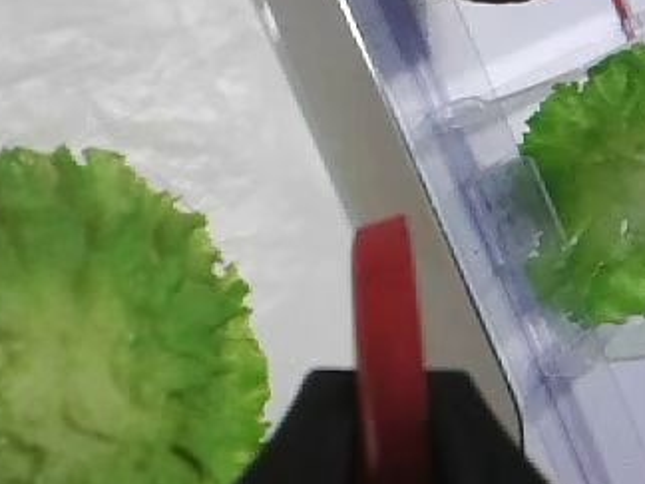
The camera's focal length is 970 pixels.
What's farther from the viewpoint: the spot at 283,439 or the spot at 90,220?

It's the spot at 90,220.

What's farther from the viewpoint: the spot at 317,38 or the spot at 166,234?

It's the spot at 317,38.

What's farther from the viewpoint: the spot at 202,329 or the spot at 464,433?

It's the spot at 202,329.

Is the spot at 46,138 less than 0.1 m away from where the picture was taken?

No.

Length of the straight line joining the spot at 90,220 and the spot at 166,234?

My estimate is 0.022 m.

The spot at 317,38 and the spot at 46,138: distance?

Approximately 0.096 m.

